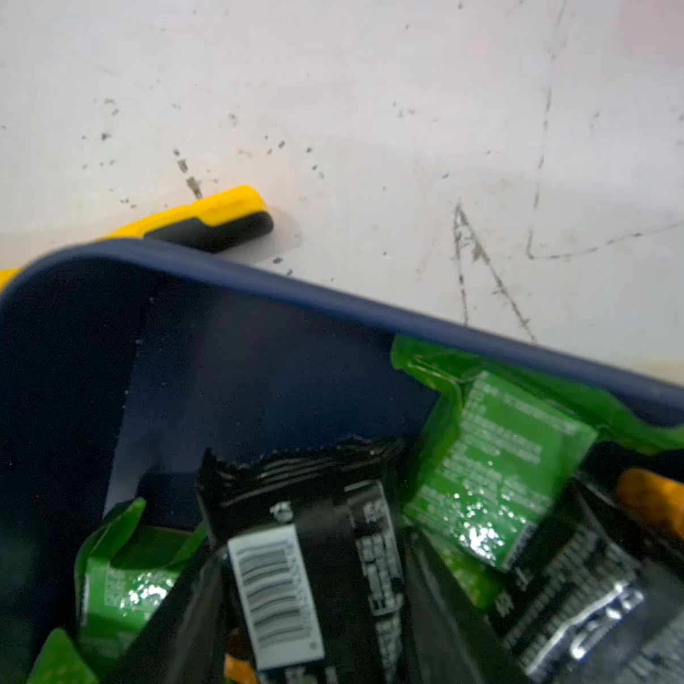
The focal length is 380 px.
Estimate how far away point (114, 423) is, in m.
0.113
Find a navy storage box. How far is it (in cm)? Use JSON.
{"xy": [153, 352], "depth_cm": 11.5}
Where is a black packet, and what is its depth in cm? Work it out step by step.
Location: (297, 511)
Edges: (227, 561), (400, 561)
Span in pixels = 400 − 227 = 173 px
True span ≈ 3.6 cm
Depth = focal length × true span ÷ span in pixels = 380 × 3.6 ÷ 173 = 7.9 cm
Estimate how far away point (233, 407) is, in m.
0.116
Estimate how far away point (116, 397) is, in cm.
10.9
